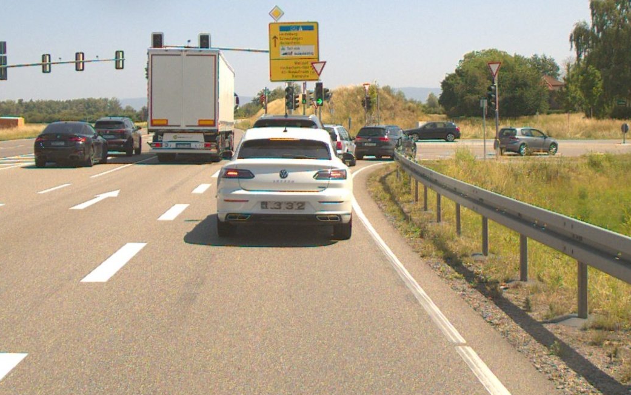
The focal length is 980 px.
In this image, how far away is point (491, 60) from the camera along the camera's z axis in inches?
1843

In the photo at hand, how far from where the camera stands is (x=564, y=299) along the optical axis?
8.91 meters

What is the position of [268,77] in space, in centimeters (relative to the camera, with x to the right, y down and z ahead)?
(-245, -605, 5142)

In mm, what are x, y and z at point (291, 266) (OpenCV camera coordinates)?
(-264, 708, 10630)

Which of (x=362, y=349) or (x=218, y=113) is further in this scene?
(x=218, y=113)

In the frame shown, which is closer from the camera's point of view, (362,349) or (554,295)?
(362,349)

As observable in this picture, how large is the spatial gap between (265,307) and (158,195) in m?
12.5

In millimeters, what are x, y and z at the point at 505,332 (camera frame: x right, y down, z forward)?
(1406, 951, 7352)

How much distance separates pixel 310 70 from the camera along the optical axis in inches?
2044

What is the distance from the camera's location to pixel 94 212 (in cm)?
1668

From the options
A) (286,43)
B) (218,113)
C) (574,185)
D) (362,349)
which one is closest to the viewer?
(362,349)

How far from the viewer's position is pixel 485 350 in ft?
22.3

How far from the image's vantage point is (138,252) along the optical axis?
37.6 feet

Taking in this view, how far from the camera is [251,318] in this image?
7735 mm

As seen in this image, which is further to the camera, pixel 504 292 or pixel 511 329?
pixel 504 292

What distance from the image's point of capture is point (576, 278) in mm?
9773

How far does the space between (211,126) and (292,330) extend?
27821 mm

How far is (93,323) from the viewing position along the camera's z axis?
7.51 m

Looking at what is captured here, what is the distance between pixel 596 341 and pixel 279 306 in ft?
8.40

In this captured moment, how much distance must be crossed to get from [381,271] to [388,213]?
7.15 metres

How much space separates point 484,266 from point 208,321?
172 inches

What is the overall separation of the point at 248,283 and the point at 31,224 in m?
6.46

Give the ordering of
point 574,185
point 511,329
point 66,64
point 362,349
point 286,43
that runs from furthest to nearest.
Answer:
point 66,64, point 286,43, point 574,185, point 511,329, point 362,349
